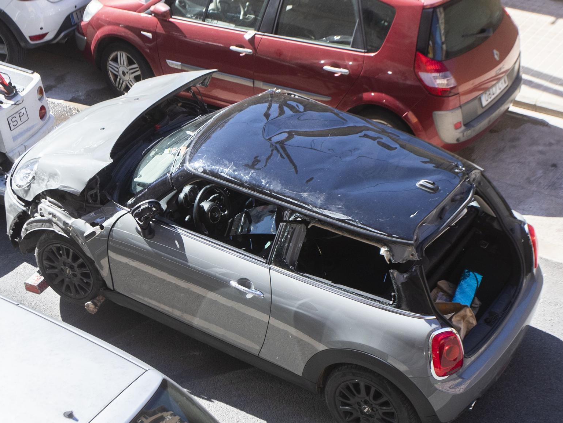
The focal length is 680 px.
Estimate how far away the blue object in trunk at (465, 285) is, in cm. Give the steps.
Endpoints: (474, 271), (460, 304)
Actual size ~ 21.6 cm
Apparent size = sqrt((474 - 460)**2 + (304 - 271)**2) = 36 px
Distance from the camera = focal length * actual size / apparent size = 680 * 21.6 / 36 = 408.0 cm
